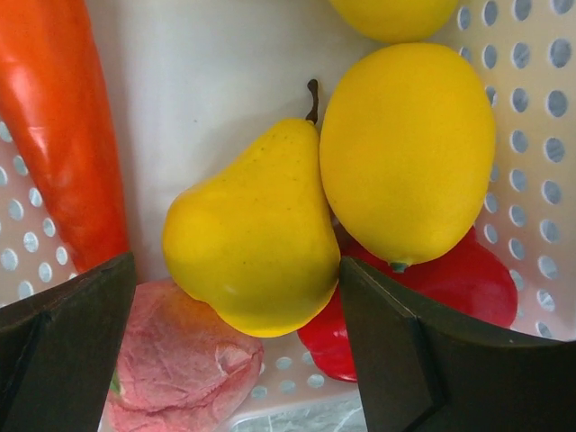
On the horizontal axis of the image, the white basket at (212, 62) is positioned relative to the gripper on the left.
Best lateral move for the gripper to clear the yellow fruit at (409, 126): left.
